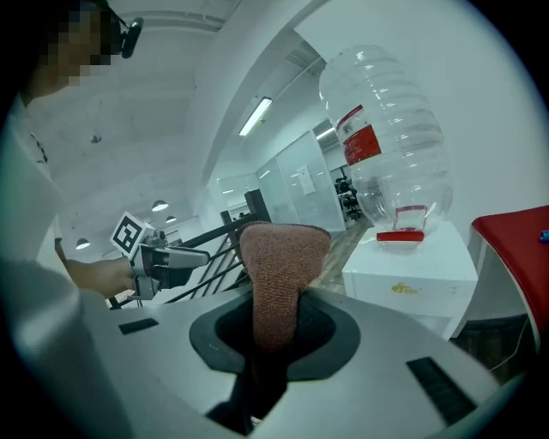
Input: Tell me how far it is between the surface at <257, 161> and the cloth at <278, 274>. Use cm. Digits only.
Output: 411
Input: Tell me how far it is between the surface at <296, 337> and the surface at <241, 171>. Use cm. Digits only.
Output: 413
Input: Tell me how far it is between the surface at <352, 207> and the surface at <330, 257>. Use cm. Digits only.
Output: 232
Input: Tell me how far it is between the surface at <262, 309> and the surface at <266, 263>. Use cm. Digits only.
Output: 3
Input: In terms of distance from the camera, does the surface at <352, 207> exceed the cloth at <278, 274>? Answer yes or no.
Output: Yes
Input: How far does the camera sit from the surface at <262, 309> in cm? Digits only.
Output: 8
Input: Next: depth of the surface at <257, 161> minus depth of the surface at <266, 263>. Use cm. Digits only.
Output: 364
